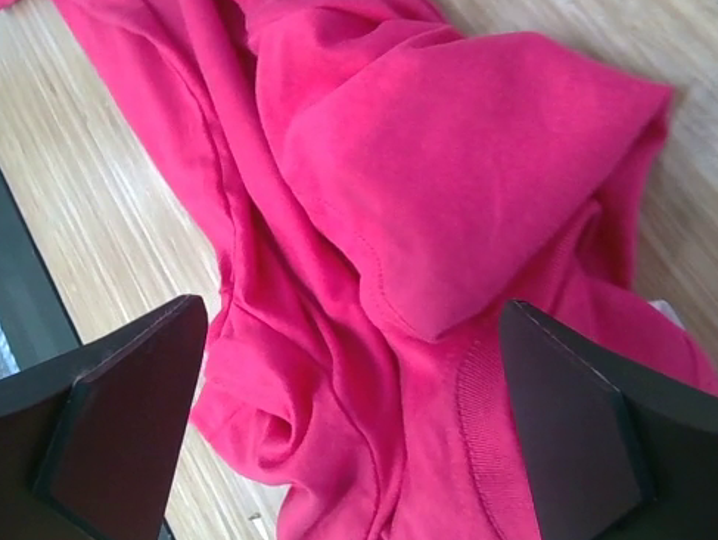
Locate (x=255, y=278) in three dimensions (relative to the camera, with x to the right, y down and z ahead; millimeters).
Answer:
(-44, 3, 250)

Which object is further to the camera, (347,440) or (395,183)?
(347,440)

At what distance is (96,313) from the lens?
0.396m

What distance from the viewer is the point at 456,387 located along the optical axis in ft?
0.599

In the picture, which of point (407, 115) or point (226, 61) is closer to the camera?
point (407, 115)

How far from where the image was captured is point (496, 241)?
0.523 feet

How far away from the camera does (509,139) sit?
163 mm

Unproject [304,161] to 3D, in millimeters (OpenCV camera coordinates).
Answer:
(-20, -40, 209)

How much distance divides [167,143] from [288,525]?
192 millimetres

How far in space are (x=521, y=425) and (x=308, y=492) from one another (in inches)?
4.70

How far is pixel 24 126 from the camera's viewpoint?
414 mm

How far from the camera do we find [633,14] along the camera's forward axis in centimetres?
16.3

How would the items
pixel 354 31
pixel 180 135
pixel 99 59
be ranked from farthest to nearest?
pixel 99 59, pixel 180 135, pixel 354 31

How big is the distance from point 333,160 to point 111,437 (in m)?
0.115

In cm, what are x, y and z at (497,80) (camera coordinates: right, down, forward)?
(4.1, -5.6, 16.7)

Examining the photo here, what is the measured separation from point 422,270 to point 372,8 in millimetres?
88

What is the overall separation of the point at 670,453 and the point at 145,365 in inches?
3.47

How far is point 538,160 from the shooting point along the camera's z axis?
0.159 meters

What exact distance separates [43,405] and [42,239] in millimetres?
403

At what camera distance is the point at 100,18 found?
30.4cm

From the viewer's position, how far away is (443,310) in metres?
0.167

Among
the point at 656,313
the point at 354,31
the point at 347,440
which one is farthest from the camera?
the point at 347,440

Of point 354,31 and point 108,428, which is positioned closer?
point 108,428
